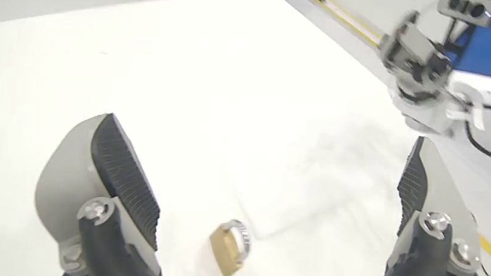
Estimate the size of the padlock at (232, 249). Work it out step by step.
Physical span ≈ 4.5 cm
Edges: (224, 223), (239, 269)
Span in pixels = sqrt((239 - 224)^2 + (269 - 223)^2) = 48 px
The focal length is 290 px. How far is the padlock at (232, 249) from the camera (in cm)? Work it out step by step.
Distance = focal length * physical span / span in pixels = 290 * 4.5 / 48 = 27.2 cm
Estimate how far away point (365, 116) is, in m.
0.609
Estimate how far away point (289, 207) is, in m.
0.372
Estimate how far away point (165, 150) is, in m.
0.338
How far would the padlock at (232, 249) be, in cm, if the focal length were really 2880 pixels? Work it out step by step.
Distance = focal length * physical span / span in pixels = 2880 * 4.5 / 48 = 270.0 cm
